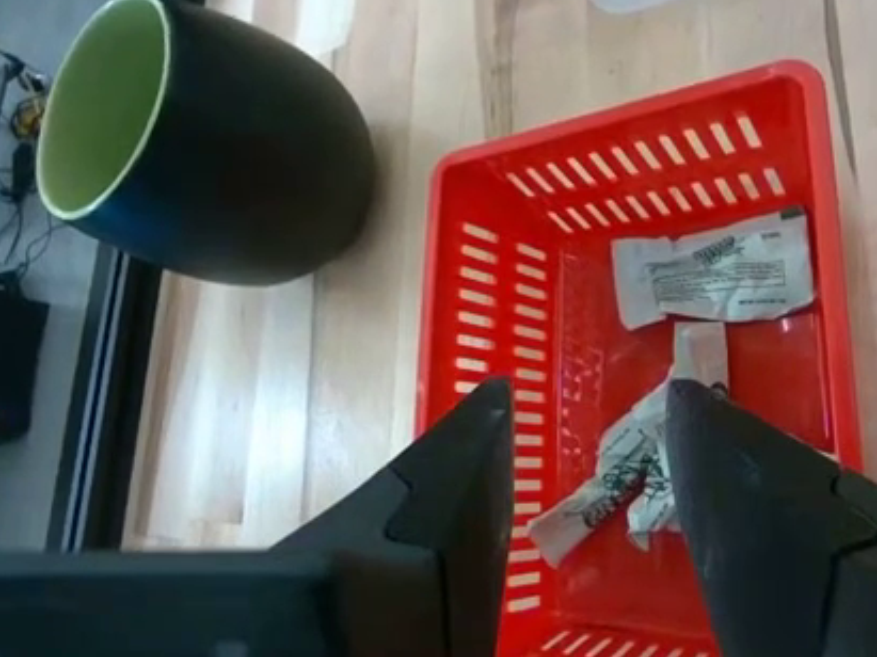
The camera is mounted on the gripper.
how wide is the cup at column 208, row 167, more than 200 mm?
no
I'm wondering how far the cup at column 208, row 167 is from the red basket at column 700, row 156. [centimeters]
16.0 cm
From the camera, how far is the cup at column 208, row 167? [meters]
0.231 m
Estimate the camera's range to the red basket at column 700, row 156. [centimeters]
18.9 cm
